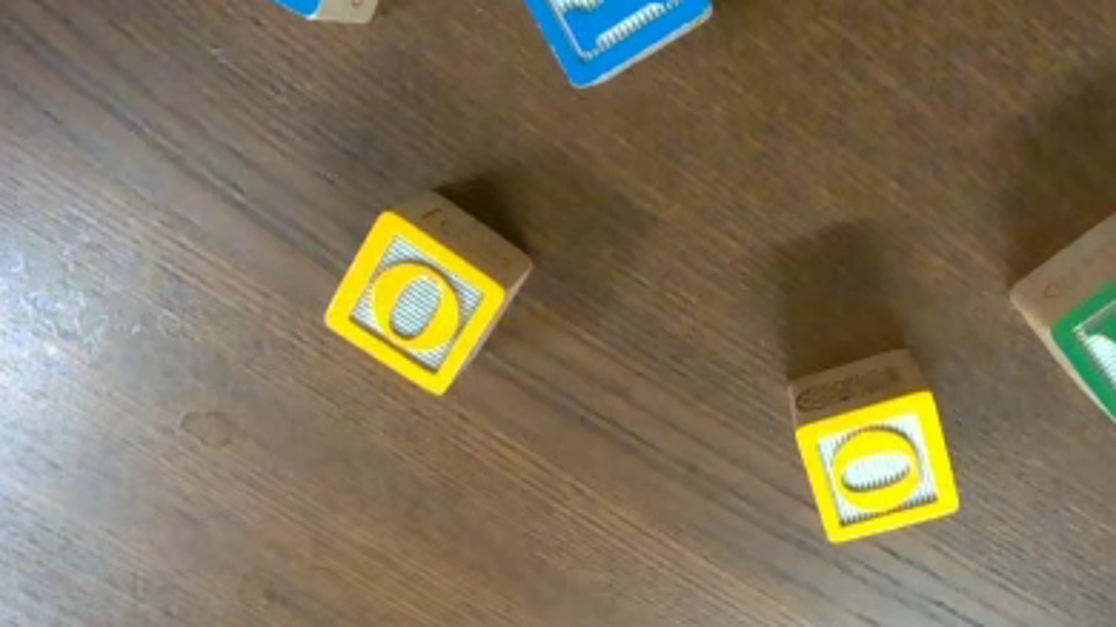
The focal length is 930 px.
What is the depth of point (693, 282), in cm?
22.1
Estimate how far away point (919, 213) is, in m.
0.211
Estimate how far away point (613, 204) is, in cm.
21.6
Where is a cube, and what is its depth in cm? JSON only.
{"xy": [439, 273], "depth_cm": 19.4}
